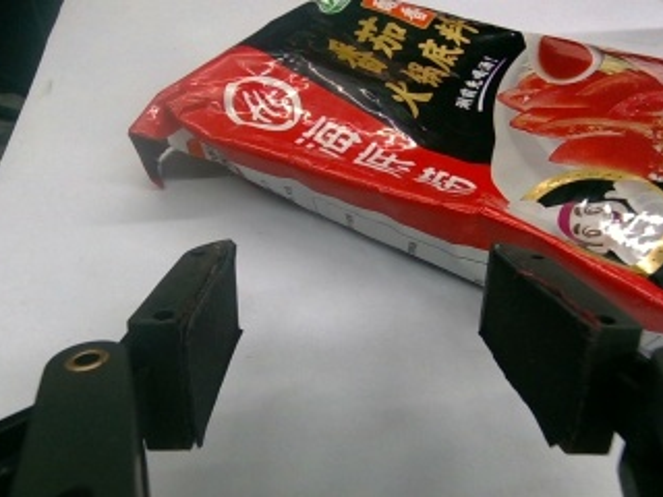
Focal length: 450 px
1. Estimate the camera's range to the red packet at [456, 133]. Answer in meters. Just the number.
0.162
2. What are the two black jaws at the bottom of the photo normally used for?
Gripping objects
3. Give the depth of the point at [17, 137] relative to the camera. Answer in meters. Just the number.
0.185
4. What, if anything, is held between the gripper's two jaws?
Nothing
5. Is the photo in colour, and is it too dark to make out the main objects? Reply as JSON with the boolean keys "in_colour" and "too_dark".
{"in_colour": true, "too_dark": false}
